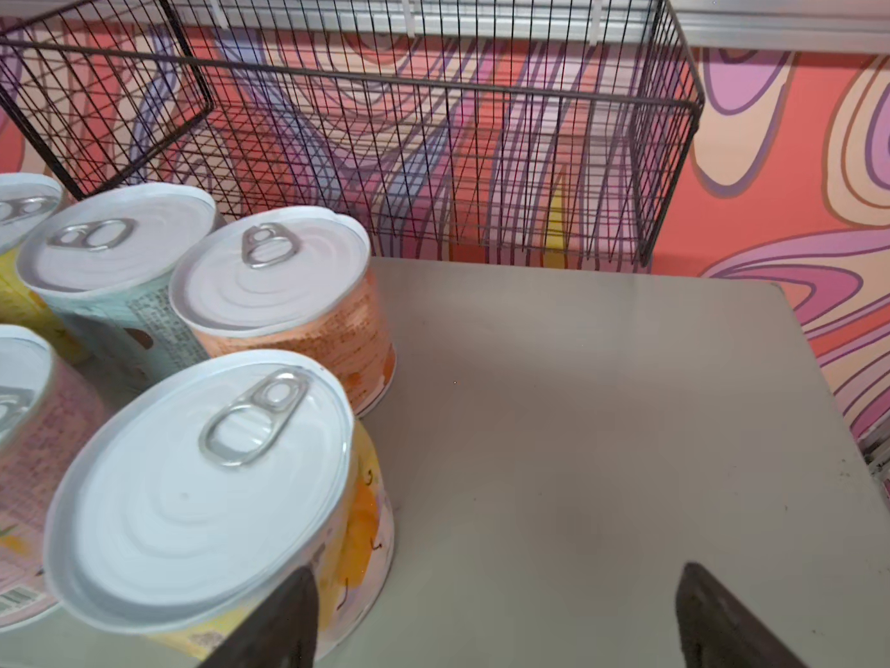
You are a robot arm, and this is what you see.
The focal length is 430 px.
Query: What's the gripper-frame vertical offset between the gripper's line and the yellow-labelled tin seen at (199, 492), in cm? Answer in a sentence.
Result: That's 0.4 cm up, gripper frame.
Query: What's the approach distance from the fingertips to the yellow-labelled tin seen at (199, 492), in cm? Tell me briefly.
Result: Something like 2.3 cm.
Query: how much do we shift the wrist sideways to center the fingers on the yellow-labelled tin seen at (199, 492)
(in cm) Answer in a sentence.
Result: It's 7.4 cm left.
